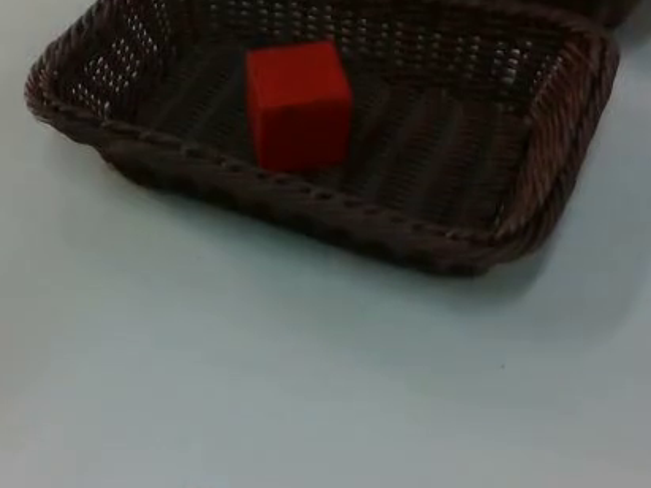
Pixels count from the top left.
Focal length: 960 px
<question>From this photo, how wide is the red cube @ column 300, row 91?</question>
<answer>Approximately 5.5 cm.</answer>
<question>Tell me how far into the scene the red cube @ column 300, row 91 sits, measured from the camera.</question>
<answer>I'd estimate 51.1 cm.</answer>
